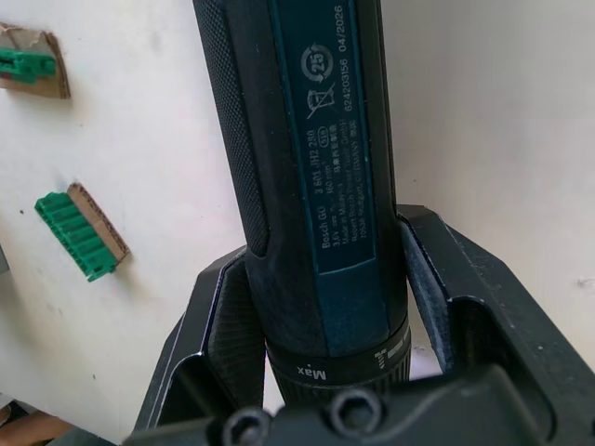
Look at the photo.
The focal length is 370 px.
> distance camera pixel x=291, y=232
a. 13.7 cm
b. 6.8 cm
b
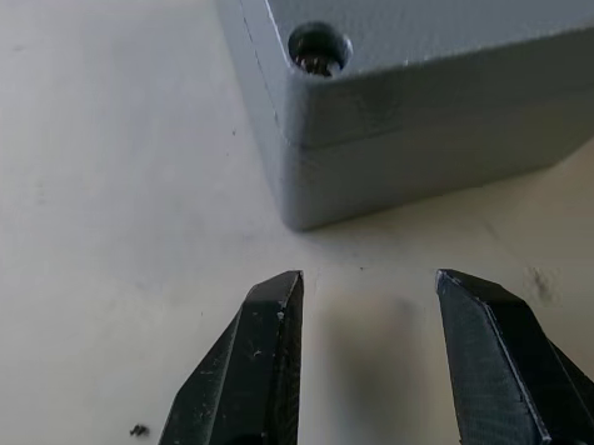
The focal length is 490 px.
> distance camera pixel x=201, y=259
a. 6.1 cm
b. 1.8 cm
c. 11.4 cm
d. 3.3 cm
c
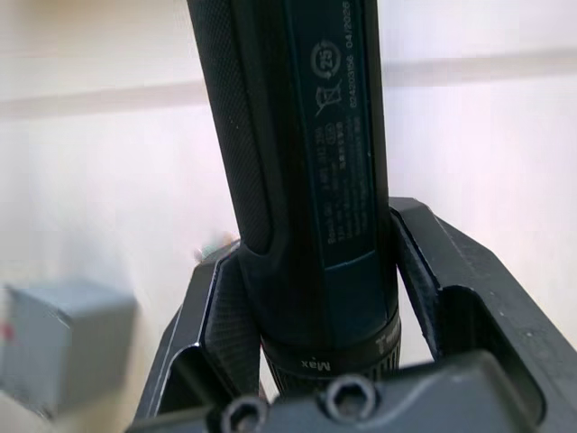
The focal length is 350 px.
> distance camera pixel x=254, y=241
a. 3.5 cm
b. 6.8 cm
b
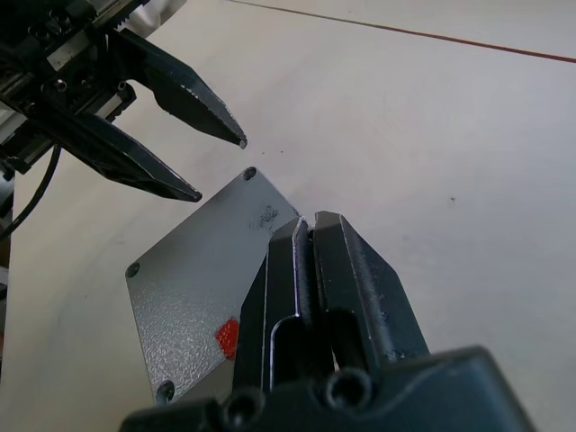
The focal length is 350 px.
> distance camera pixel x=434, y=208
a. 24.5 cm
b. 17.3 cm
b
